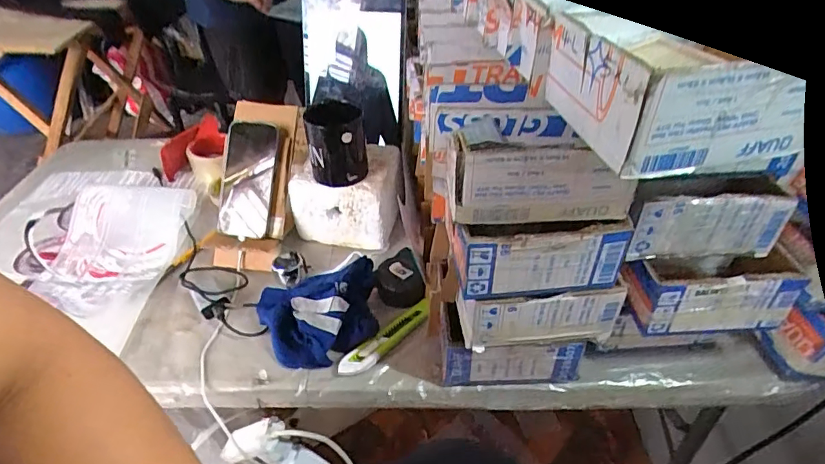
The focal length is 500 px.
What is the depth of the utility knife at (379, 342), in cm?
62.3
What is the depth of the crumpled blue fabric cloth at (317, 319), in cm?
63.2
